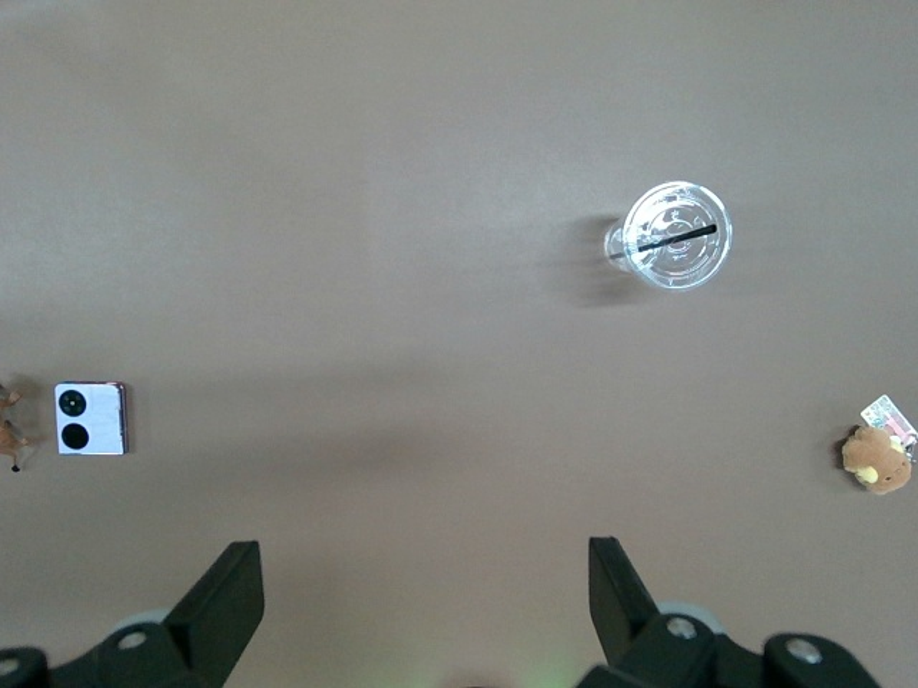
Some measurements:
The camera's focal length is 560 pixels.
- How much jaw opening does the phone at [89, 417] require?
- ~83 millimetres
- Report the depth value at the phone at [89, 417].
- ~644 millimetres
